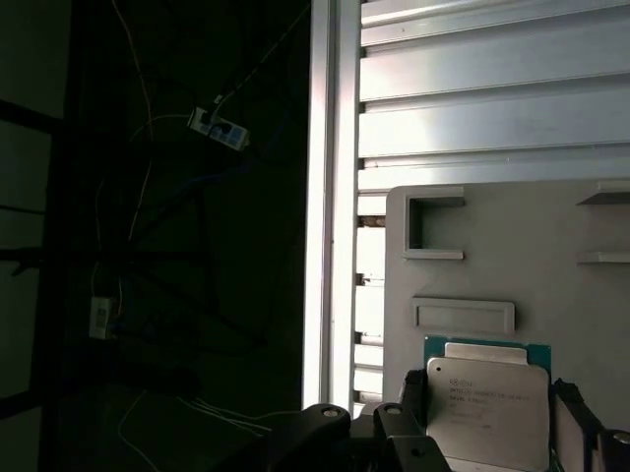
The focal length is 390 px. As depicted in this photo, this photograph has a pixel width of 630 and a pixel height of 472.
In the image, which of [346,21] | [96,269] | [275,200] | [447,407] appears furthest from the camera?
[96,269]

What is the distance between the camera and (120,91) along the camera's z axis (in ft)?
4.426

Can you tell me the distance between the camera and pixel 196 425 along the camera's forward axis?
118.0 cm

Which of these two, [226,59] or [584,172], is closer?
[584,172]

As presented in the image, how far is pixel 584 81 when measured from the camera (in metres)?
0.203

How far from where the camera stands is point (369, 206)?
24.7 cm

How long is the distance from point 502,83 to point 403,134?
0.060m

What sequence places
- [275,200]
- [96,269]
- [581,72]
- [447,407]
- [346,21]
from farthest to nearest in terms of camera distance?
1. [96,269]
2. [275,200]
3. [346,21]
4. [581,72]
5. [447,407]

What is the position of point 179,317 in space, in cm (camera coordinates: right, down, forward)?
(-41.8, 23.1, 121.9)

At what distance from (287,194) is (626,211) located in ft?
3.107

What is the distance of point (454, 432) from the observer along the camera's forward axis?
5.68 inches

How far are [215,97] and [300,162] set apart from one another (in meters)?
0.373

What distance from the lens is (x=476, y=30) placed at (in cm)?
21.8

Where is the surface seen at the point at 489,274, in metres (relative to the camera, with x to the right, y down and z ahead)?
(0.094, 0.017, 0.206)

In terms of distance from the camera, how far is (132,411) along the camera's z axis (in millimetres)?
1272

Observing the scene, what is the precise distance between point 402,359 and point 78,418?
1.518 m

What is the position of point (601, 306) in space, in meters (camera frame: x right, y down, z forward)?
(0.138, 0.030, 0.184)

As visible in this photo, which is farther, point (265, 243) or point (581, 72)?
point (265, 243)

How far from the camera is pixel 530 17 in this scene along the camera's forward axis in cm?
20.9

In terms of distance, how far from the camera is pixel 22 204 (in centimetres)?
123.7

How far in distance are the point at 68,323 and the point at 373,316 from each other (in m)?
1.459

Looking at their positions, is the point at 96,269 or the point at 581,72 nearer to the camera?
the point at 581,72

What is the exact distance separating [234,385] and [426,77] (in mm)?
1083
